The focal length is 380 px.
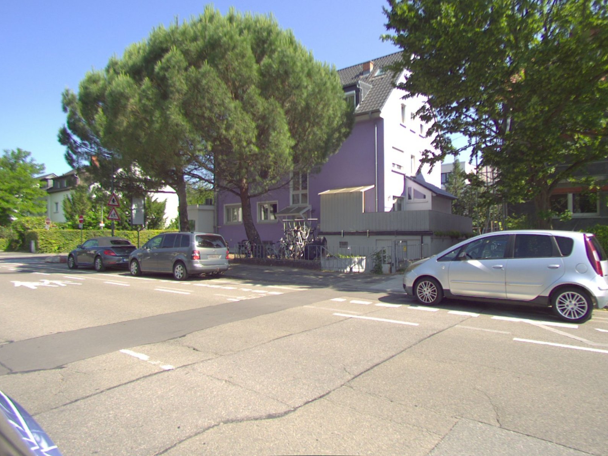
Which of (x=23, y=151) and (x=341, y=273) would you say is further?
(x=23, y=151)

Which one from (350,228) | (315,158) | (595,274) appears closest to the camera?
(595,274)

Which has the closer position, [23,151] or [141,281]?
[141,281]

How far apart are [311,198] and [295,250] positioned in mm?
4644

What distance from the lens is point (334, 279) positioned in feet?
42.6

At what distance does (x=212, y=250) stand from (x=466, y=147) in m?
9.55

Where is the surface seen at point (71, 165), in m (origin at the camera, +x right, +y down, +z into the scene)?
(-13.73, -3.58, 22.99)

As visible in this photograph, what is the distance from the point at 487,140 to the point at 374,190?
802 centimetres

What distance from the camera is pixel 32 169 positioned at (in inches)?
1815

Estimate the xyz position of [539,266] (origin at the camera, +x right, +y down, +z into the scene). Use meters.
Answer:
(4.11, 0.65, 6.46)

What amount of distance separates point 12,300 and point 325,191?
15959mm

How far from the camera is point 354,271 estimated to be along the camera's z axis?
14.4 meters

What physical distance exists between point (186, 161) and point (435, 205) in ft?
46.2

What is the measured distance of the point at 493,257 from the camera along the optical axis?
7.08m

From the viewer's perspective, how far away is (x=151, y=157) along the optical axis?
53.6 feet

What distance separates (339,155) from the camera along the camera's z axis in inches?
860

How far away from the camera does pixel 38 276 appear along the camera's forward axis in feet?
49.8

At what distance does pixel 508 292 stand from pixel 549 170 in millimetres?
5534

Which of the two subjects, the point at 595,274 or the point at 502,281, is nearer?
the point at 595,274

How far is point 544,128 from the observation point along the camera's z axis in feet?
30.3

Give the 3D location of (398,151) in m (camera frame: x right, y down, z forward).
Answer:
(5.52, -4.37, 21.96)

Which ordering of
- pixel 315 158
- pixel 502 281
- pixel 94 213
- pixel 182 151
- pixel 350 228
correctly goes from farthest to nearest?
pixel 94 213, pixel 350 228, pixel 315 158, pixel 182 151, pixel 502 281

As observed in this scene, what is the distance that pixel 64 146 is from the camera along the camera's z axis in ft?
74.4
